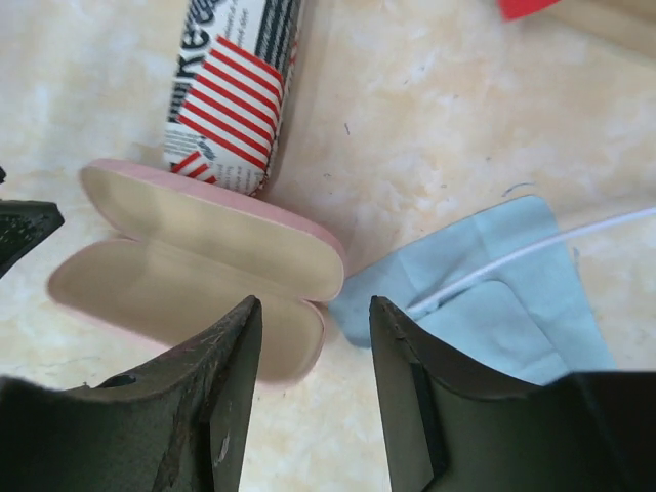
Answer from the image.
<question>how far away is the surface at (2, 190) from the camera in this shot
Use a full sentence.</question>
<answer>The camera sees the surface at (2, 190) at a depth of 28.2 centimetres.</answer>
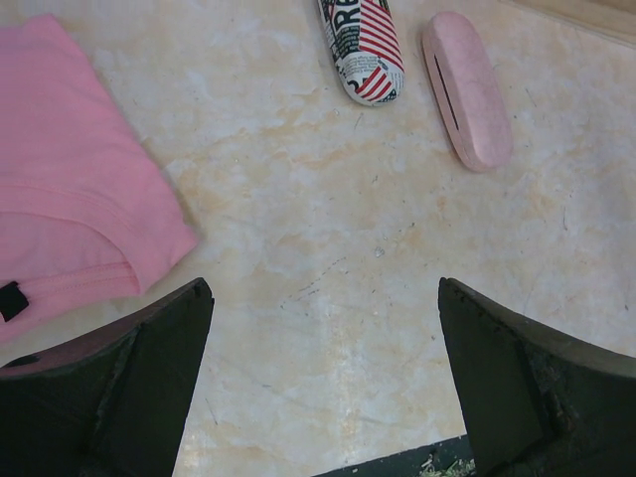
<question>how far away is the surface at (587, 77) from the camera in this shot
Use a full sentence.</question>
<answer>The camera sees the surface at (587, 77) at a depth of 47.8 centimetres.</answer>
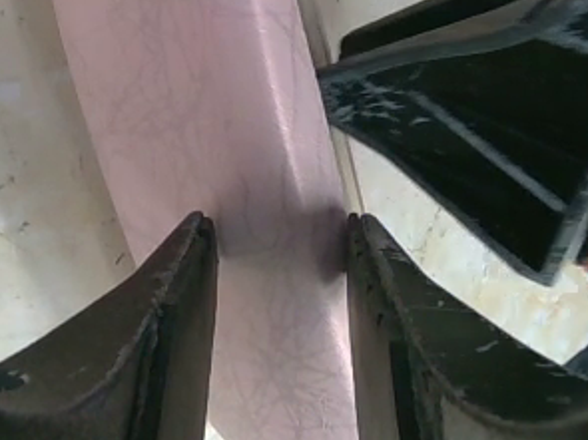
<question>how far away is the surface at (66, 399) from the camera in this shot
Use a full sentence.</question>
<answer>The camera sees the surface at (66, 399) at a depth of 6.9 centimetres.</answer>
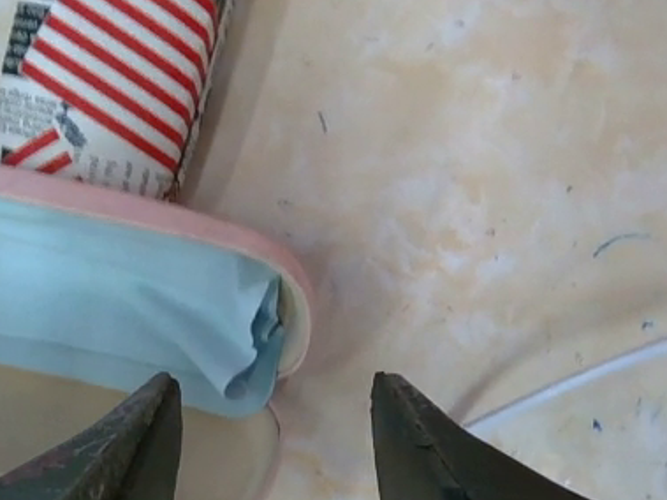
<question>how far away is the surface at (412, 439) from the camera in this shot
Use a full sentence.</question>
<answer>The camera sees the surface at (412, 439) at a depth of 10.5 centimetres.</answer>
